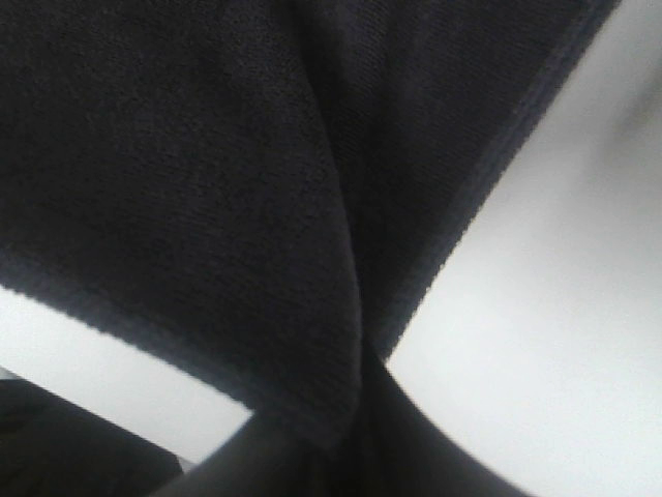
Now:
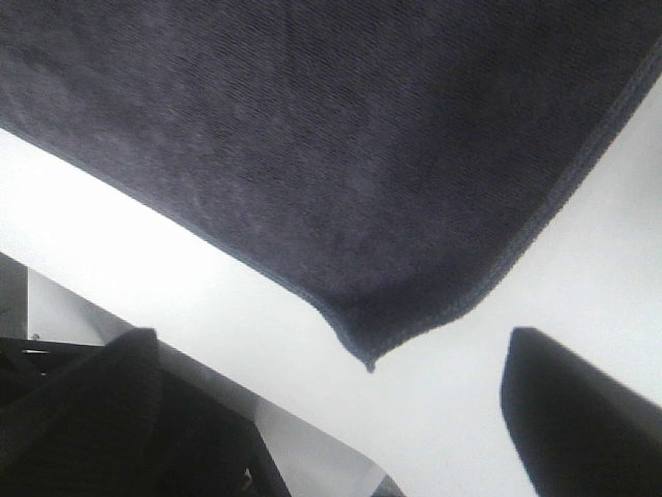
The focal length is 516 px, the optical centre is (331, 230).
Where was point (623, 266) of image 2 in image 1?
[498, 335]
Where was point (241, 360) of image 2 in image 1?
[139, 417]
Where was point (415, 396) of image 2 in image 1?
hidden
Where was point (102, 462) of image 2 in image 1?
on the gripper
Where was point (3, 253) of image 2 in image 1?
out of view
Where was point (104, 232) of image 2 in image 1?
out of view
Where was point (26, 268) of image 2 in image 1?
out of view
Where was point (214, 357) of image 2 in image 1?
[111, 414]
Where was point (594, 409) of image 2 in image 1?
on the gripper
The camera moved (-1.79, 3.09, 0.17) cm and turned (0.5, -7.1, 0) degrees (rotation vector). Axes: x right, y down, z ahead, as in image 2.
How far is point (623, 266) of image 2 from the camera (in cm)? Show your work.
Match in image 1: (498, 335)
Lens distortion: small
Corrected for the turn = (498, 335) rotated by (-0.5, 7.1, 0) degrees = (572, 345)
Parallax in y = 345 − 266 = 79 px
Pixels from centre = 345 − 230 = 115 px
Depth = (focal length × move down − pixels from centre × move ahead) / parallax = (516 × 3.09 − 115 × 0.17) / 79 = (1594.44 − 19.55) / 79 = 1574.89 / 79 = 19.9 cm
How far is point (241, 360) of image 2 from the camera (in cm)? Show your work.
Match in image 1: (139, 417)
Lens distortion: small
Corrected for the turn = (139, 417) rotated by (-0.5, 7.1, 0) degrees = (208, 415)
Parallax in y = 415 − 360 = 55 px
Pixels from centre = 415 − 230 = 185 px
Depth = (focal length × move down − pixels from centre × move ahead) / parallax = (516 × 3.09 − 185 × 0.17) / 55 = (1594.44 − 31.45) / 55 = 1562.99 / 55 = 28.4 cm
